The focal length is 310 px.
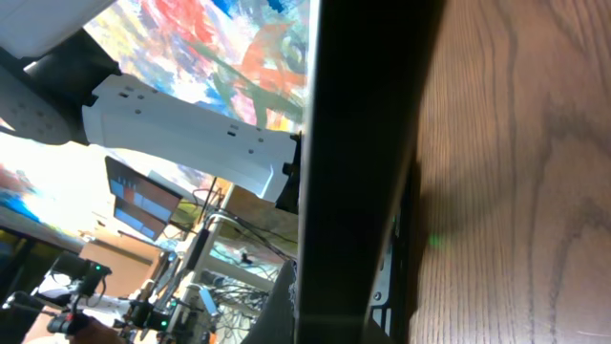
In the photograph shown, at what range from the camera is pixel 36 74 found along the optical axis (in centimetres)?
25.7

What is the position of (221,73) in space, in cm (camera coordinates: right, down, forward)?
(-27.4, -32.9, 104.9)

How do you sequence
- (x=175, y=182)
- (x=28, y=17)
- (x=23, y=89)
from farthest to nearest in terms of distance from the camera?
(x=175, y=182), (x=23, y=89), (x=28, y=17)

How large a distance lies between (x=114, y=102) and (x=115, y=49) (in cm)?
99.8

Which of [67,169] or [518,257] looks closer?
[518,257]

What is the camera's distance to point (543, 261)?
0.235 metres

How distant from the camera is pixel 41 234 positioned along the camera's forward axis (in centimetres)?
432.9

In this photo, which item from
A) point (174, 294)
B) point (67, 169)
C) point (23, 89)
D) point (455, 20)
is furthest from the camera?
point (67, 169)

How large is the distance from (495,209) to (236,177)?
25.1 centimetres

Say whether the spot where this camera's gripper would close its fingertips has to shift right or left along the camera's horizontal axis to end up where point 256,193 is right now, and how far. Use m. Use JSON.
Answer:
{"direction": "left", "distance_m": 0.047}

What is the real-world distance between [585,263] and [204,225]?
4.742 ft

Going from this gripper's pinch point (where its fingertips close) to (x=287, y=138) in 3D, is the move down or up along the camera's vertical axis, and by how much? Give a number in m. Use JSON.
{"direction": "up", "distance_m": 0.069}

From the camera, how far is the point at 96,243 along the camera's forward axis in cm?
382.6

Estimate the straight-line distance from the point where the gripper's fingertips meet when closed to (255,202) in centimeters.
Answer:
149.1

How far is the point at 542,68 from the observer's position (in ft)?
1.048

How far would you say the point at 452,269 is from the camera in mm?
299

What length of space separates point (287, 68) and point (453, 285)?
819 millimetres

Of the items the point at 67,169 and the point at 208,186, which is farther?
the point at 67,169

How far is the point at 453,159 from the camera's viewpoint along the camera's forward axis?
1.208 feet

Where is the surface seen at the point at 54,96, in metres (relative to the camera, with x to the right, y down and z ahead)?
(-0.209, -0.062, 0.259)

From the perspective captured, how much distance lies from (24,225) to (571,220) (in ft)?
18.243

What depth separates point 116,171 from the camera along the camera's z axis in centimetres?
152.0

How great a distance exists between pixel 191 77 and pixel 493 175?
3.421 ft

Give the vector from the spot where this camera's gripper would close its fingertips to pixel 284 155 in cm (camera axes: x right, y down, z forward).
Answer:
(-1.9, -5.0, 22.0)

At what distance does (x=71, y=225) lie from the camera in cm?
367.5

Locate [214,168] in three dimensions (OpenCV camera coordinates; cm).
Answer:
(-8.7, -0.2, 30.5)

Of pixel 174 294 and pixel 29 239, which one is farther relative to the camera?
pixel 29 239
